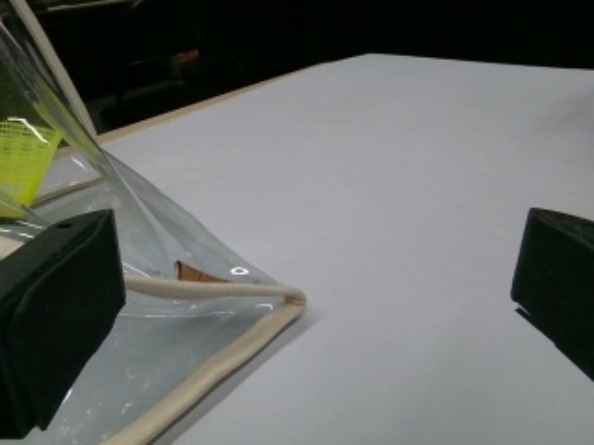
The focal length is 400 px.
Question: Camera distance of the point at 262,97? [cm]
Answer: Depth: 52.4 cm.

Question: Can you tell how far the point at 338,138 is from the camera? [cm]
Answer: Estimated at 38.6 cm.

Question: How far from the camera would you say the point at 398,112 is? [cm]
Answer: I'd say 43.6 cm.

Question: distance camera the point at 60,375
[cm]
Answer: Roughly 6.9 cm.

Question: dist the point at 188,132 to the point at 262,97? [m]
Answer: It's about 0.136 m.

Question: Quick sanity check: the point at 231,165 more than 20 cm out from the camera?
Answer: Yes.

